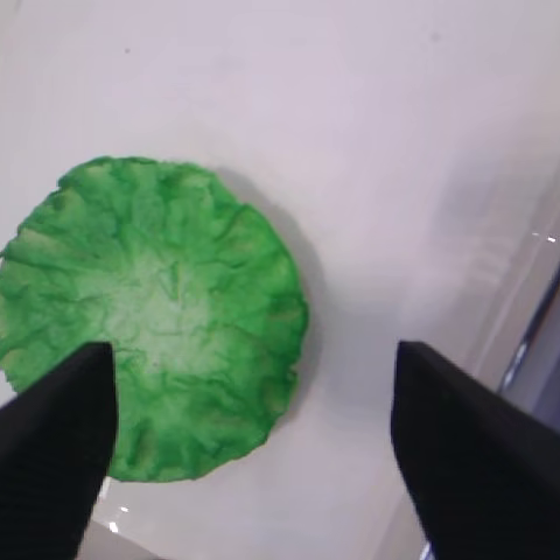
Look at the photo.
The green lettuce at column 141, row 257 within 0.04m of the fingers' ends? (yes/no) no
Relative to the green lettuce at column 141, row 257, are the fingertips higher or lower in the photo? lower
